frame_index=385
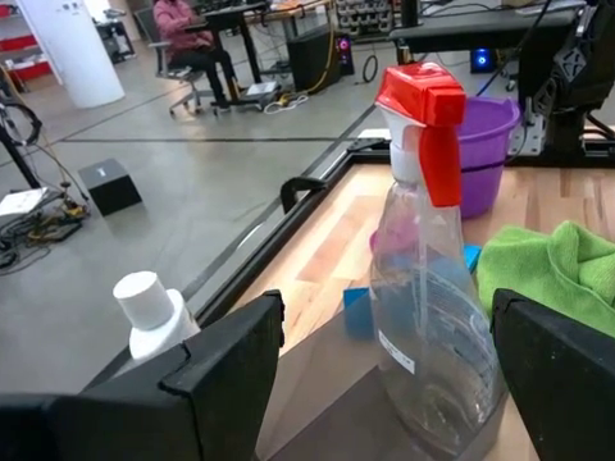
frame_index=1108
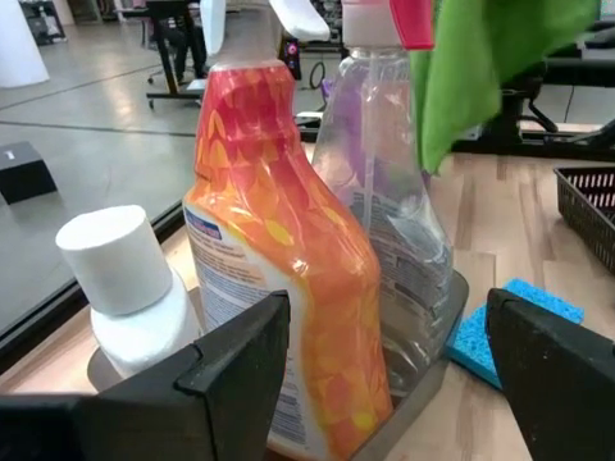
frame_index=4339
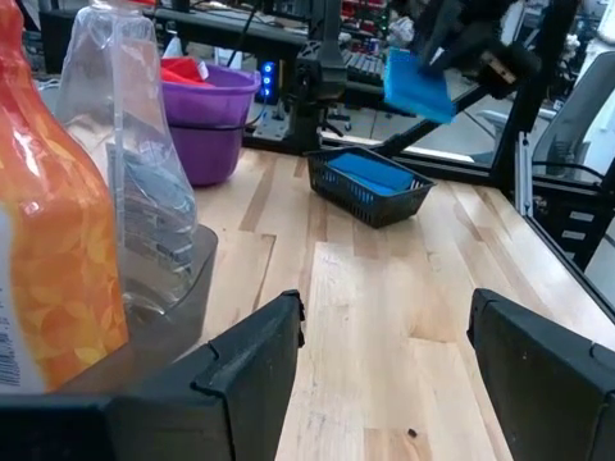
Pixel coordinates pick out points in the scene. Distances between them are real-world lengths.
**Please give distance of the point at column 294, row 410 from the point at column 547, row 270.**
0.37 metres

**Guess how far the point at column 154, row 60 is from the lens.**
0.25 metres

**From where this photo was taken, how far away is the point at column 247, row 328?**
0.08 metres

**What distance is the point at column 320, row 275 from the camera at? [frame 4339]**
0.42 metres

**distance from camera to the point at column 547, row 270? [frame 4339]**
0.48 metres

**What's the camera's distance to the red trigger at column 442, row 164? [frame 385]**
0.17 metres

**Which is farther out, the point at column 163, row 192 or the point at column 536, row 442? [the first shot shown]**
the point at column 163, row 192

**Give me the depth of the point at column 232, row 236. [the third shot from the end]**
2.38 metres

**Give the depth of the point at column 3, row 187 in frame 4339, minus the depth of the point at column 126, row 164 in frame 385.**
-3.56 metres

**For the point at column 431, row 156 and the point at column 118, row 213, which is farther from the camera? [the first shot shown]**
the point at column 118, row 213

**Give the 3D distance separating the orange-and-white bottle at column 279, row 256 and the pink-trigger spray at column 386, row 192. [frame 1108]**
0.07 metres

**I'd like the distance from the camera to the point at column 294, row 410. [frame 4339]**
0.27 metres

